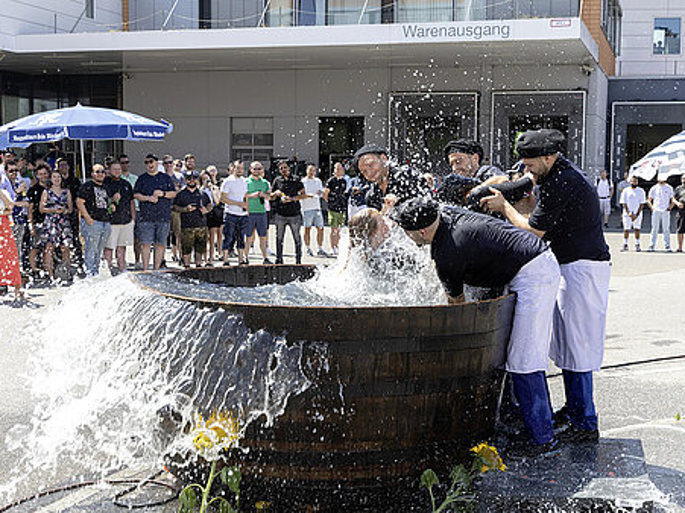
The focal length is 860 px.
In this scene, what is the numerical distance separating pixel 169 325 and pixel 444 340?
1334 millimetres

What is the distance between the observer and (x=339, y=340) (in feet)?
13.0

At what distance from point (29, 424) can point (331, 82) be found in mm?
28953

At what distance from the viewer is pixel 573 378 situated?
5.18 metres

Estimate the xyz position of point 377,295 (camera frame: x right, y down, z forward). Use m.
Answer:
(0.24, 0.27, 5.88)

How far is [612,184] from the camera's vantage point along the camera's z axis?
34.8 metres

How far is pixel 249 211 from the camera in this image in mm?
15911

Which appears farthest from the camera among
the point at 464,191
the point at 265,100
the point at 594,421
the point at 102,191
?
the point at 265,100

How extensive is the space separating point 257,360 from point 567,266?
2.13m

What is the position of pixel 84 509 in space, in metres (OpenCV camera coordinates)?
(-1.32, 1.30, 4.48)

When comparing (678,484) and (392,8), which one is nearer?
(678,484)

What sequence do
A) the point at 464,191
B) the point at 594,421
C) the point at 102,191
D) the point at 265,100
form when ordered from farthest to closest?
1. the point at 265,100
2. the point at 102,191
3. the point at 464,191
4. the point at 594,421

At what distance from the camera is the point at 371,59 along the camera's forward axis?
31190 mm

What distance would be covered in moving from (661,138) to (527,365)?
1540 inches

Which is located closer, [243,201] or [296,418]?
[296,418]

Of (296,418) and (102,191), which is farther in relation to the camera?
(102,191)

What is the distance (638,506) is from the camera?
3.95m

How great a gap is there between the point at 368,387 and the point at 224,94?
32.0 metres

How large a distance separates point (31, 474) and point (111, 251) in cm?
930

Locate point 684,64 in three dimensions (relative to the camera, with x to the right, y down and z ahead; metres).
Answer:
(17.51, -9.86, 43.27)

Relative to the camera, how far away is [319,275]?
6.07 m

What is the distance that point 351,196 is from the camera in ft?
53.5

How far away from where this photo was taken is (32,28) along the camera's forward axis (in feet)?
104
